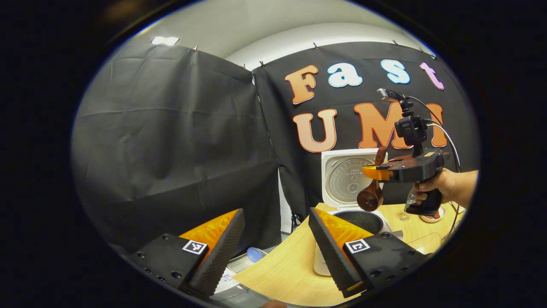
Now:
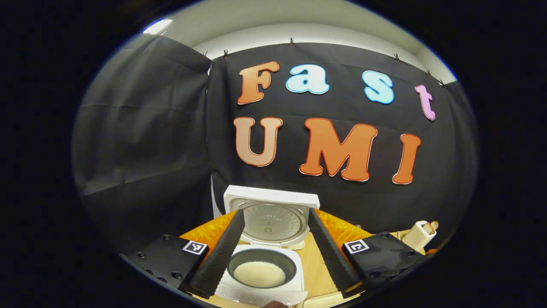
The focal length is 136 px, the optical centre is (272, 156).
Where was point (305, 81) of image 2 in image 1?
[342, 77]
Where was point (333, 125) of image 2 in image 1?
[375, 107]
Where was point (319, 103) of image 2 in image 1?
[359, 92]
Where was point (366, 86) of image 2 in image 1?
[387, 73]
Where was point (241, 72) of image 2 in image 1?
[286, 78]
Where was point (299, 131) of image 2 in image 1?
[351, 116]
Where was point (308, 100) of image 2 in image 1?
[350, 91]
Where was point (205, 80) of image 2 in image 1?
[254, 89]
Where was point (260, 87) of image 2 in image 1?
[308, 87]
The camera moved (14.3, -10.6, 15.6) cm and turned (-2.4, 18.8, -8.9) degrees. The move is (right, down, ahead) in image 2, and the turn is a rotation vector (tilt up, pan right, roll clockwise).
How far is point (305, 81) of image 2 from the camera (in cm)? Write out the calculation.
Same point in image 1: (342, 77)
Lens distortion: too large to triangulate
Estimated depth ~ 65.0 cm
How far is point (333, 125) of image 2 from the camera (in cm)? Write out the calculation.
Same point in image 1: (375, 107)
Lens distortion: too large to triangulate
Estimated depth ~ 60.0 cm
